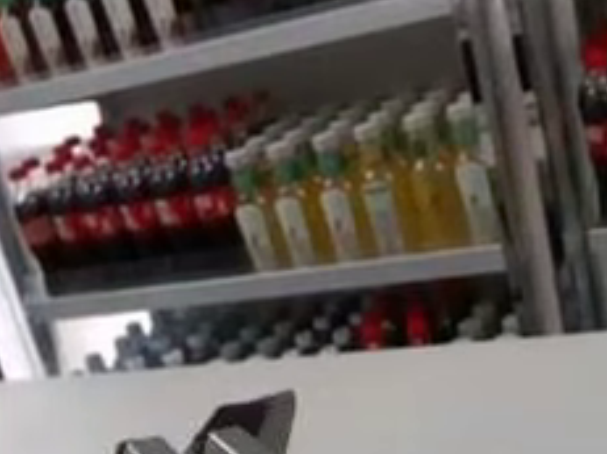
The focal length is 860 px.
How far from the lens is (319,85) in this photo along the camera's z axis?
1.413 meters

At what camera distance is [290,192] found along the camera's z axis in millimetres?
1244

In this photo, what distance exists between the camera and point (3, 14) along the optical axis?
134.9cm

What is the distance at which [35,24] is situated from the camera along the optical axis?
1.331 meters

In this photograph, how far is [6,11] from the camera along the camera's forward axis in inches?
53.14

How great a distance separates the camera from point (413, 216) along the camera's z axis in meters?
1.191

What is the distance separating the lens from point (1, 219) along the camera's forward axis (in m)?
2.212

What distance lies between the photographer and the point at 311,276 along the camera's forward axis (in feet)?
4.098

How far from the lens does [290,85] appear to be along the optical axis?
1432 millimetres
